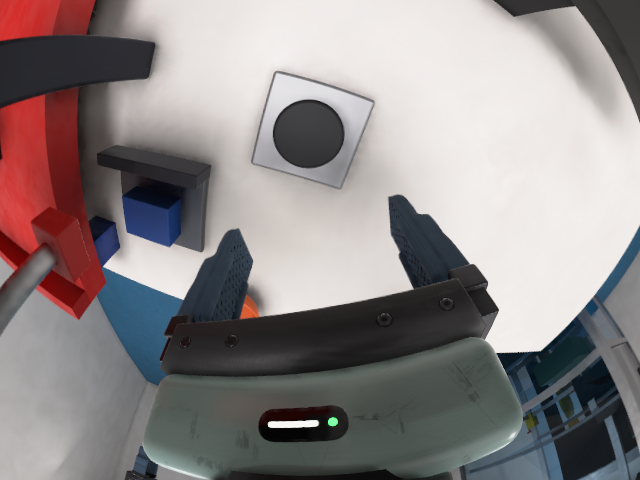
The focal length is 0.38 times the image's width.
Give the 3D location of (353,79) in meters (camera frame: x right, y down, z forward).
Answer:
(0.035, -0.167, 0.213)

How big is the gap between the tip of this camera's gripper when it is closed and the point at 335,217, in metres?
0.15

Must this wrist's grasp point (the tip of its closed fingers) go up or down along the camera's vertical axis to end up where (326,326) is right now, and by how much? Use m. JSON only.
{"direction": "down", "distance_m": 0.029}

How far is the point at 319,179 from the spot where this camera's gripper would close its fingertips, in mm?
130

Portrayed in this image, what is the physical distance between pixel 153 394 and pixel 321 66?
15.525ft

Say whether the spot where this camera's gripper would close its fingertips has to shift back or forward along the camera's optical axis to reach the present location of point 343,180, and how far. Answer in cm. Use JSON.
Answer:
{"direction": "forward", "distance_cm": 11.4}

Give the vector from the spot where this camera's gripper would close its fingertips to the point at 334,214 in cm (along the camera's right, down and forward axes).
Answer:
(2.1, -2.6, 14.9)

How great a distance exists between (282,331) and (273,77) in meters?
0.24

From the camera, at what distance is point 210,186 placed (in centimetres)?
28.3

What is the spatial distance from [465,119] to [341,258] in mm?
248

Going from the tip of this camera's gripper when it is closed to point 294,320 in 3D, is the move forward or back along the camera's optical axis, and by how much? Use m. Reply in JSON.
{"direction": "back", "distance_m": 0.088}

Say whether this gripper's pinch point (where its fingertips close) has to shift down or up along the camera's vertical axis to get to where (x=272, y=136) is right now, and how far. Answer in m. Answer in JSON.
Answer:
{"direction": "up", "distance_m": 0.105}

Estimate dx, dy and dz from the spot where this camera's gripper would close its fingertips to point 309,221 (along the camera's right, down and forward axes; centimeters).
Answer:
(-1.1, -1.8, 15.6)

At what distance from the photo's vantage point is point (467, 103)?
21.4cm

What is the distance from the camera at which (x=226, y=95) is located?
221 millimetres

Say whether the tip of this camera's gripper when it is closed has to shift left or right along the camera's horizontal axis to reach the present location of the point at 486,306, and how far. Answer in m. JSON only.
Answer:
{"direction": "right", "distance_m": 0.056}

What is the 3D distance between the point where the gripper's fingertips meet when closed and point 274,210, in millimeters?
161

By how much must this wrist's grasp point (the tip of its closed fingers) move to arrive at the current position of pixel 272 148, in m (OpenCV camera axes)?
(-0.049, -0.094, 0.094)

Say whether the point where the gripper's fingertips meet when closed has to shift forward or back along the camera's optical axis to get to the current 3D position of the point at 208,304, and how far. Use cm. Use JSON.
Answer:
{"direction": "back", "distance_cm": 5.9}

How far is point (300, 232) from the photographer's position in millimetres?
319
